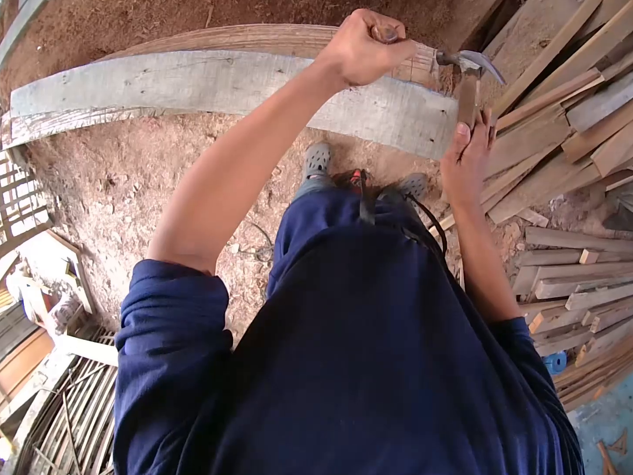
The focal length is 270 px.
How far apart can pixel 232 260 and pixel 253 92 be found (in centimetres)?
131.2

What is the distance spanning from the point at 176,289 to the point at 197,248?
2.48 inches

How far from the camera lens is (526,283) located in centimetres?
142.6

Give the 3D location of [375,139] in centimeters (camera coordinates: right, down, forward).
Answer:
(9.3, -15.6, 40.1)

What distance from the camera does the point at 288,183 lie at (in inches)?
53.66

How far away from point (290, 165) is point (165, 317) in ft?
3.959

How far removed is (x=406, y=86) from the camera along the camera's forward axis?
350mm

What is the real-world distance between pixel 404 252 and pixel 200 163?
25.4 cm

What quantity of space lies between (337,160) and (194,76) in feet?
3.198

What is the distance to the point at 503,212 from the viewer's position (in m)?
1.296

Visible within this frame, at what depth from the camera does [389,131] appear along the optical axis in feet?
1.277

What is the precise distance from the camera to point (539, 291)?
1323 mm

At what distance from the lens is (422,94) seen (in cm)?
34.9

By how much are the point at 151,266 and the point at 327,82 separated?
24.3 cm

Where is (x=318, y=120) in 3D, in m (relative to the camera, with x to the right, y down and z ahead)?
(0.001, -0.185, 0.399)

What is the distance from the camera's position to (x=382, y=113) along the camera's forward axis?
37.8 centimetres

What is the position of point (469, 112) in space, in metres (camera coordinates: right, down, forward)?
(0.213, -0.175, 0.302)

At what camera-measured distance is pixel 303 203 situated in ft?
1.692
